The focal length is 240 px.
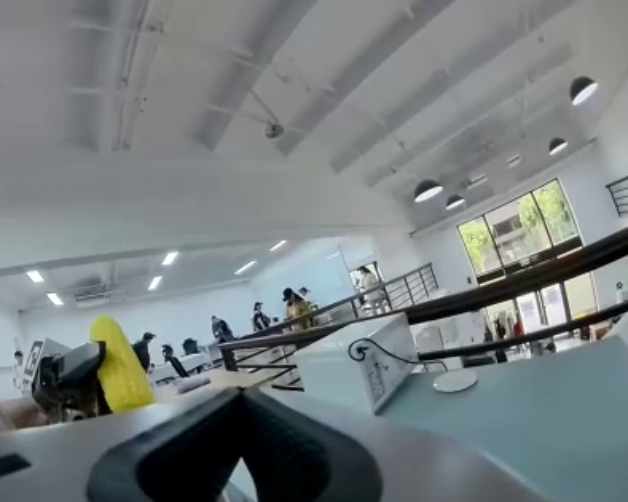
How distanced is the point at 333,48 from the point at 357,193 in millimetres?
3221

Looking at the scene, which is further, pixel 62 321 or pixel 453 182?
pixel 453 182

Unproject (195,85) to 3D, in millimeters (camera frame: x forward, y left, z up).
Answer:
(2007, 1115, 1749)

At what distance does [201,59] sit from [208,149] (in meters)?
1.235

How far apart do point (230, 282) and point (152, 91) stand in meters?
5.567

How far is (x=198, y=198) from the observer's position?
2.577 m

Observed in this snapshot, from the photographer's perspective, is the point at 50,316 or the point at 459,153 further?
the point at 459,153

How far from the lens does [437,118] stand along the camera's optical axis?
14.213 feet

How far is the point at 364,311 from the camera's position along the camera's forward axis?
4.854 meters

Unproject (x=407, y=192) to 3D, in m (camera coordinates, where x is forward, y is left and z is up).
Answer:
(6.986, -2.705, 1.671)

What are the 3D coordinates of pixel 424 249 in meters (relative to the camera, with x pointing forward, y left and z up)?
(7.318, -3.335, 0.063)

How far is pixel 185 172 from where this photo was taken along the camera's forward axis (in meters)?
2.555

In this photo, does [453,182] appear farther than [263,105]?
Yes

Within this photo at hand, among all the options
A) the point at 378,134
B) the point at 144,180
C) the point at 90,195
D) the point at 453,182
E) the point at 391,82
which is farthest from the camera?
the point at 453,182

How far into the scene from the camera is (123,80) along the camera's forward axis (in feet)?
4.374

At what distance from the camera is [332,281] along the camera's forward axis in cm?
591.4

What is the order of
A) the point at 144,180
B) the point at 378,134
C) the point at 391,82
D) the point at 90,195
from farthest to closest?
the point at 378,134
the point at 391,82
the point at 144,180
the point at 90,195

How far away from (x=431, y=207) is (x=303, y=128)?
4.918 meters

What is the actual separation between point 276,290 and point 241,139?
13.721ft

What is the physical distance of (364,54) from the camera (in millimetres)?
2689

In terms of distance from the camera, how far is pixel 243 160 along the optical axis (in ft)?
10.836

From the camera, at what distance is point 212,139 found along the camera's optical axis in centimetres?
274.9

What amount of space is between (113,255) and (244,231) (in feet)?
5.086
